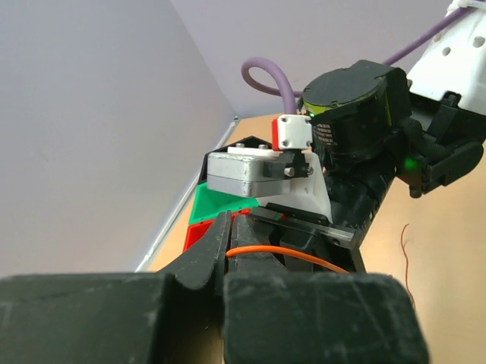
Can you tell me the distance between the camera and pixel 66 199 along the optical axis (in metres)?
0.60

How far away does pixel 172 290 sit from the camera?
4.0 centimetres

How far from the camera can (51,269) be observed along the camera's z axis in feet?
1.89

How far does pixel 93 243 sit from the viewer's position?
64.3cm

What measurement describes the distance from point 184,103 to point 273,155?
736mm

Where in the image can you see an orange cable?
(288, 253)

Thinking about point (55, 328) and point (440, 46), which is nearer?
point (55, 328)

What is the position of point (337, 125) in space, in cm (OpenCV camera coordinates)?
(6.5, -4.3, 20.8)

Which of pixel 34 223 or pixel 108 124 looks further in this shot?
pixel 108 124

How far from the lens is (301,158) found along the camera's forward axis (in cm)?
17.4

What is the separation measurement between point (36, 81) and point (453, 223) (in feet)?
2.49

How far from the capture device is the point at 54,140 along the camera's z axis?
57.6 centimetres

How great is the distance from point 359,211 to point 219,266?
0.16m

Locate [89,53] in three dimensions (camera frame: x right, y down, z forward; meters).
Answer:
(-0.331, -0.284, 0.627)

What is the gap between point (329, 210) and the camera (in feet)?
0.66

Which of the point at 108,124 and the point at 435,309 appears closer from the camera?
the point at 435,309

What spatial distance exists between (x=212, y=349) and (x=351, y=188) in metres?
0.19

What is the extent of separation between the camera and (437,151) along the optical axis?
233 mm
